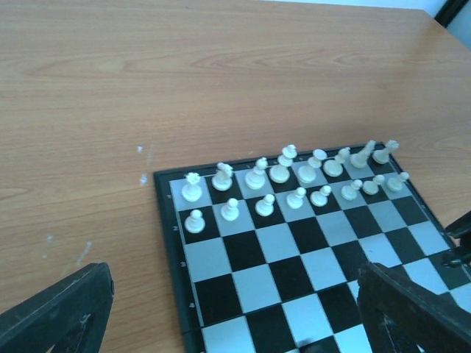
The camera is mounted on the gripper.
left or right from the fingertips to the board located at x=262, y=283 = Right.
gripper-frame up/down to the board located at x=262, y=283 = Down: 10.2 cm.
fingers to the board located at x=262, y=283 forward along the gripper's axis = 10.2 cm.
